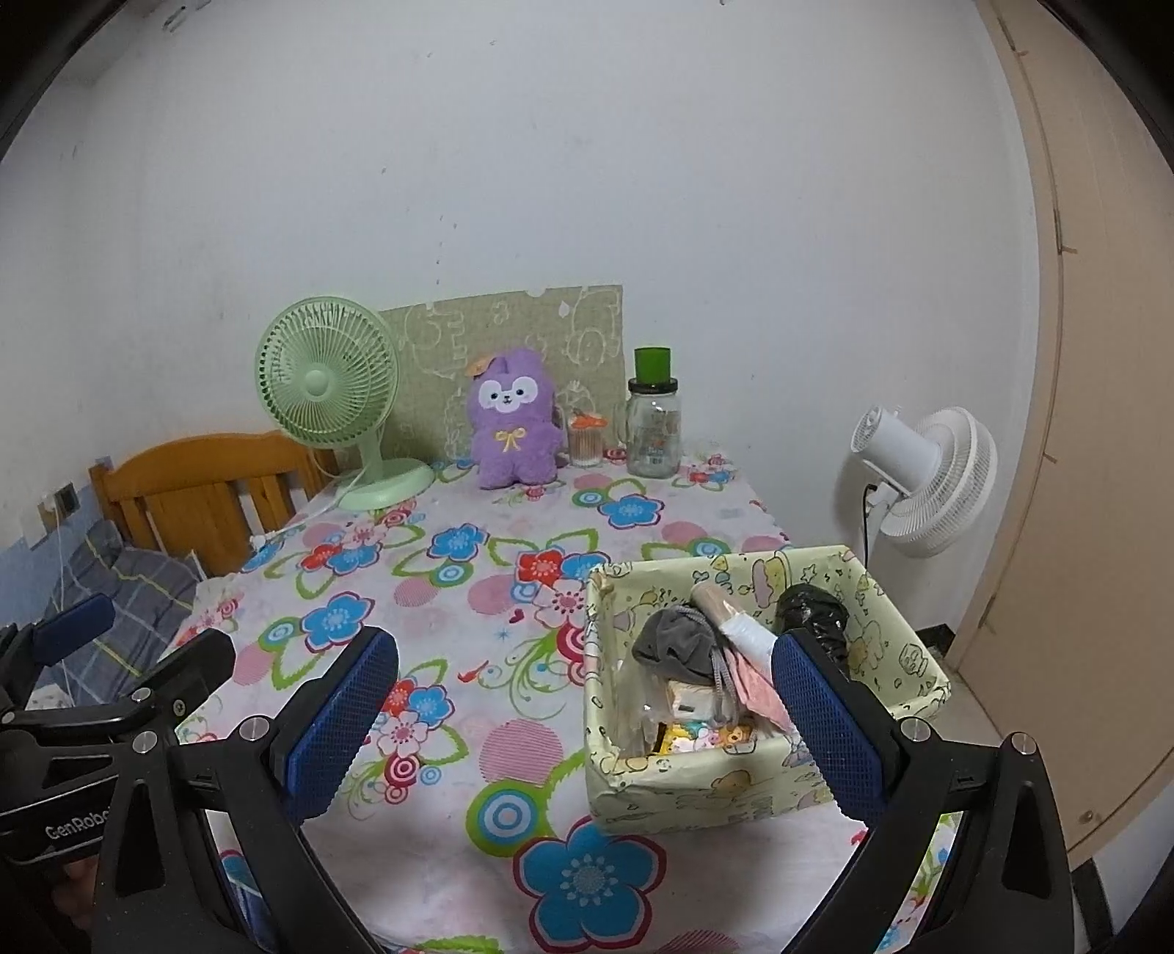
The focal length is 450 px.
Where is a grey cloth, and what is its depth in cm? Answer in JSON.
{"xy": [679, 643], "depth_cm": 25.5}
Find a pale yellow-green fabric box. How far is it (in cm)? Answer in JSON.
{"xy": [764, 776], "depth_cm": 16.8}
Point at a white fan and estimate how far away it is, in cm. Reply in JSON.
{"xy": [935, 468], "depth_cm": 60.1}
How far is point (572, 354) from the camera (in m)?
0.730
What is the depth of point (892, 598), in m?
0.991
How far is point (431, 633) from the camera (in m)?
0.392
